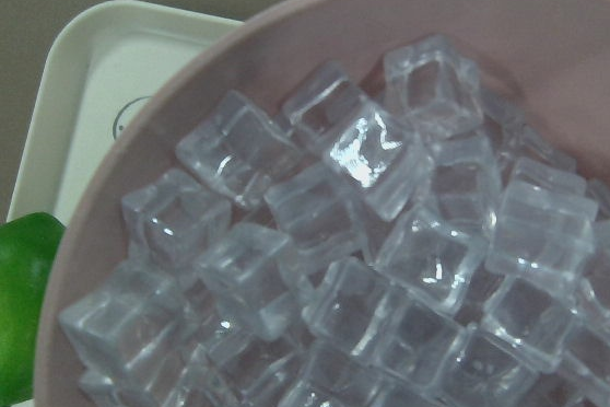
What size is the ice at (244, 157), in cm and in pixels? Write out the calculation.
Physical size ~ 2.5 cm
Edges: (205, 120), (271, 184)
Size in pixels = sqrt((271 - 205)**2 + (184 - 120)**2) = 92 px
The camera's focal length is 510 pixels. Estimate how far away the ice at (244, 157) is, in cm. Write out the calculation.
Depth = focal length * physical size / size in pixels = 510 * 2.5 / 92 = 13.9 cm
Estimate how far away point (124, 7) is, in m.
0.217
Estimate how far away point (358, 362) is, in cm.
14.6
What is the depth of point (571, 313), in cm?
14.1
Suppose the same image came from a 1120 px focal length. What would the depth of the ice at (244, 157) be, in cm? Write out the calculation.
Depth = focal length * physical size / size in pixels = 1120 * 2.5 / 92 = 30.4 cm
